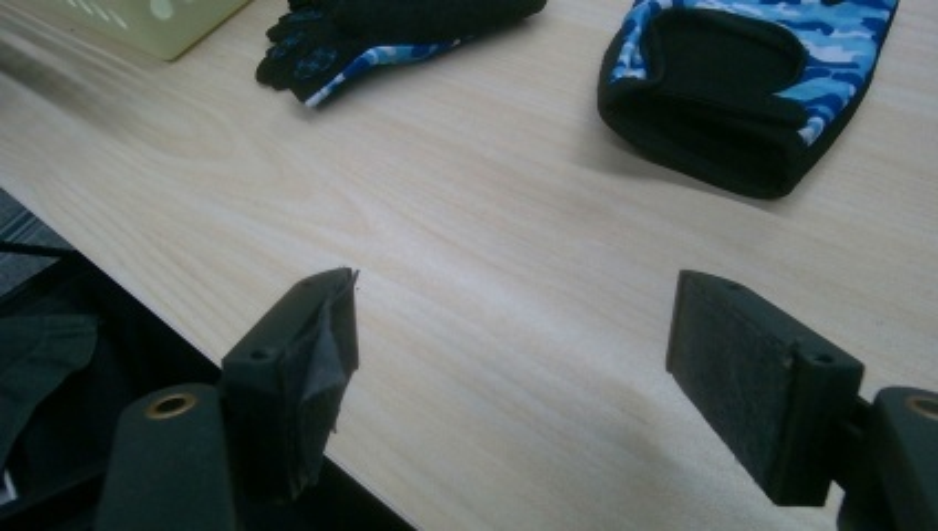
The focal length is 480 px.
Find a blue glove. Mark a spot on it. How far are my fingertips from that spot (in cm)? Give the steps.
Where the fingertips would meet: pixel (506, 293), depth ~ 11.2 cm
Blue glove: pixel (753, 76), depth ~ 16.2 cm
Forward = object depth - fingertip depth = 16.2 - 11.2 = 5.0 cm
Right of the fingertips ~ 8.8 cm
Down from the fingertips ~ -7.1 cm
Distance = sqrt(forward**2 + right**2 + down**2) = sqrt(5.0**2 + 8.8**2 + (-7.1)**2) = 12.4 cm
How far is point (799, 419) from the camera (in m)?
0.066
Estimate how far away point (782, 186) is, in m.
0.146
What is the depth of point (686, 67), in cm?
16.5
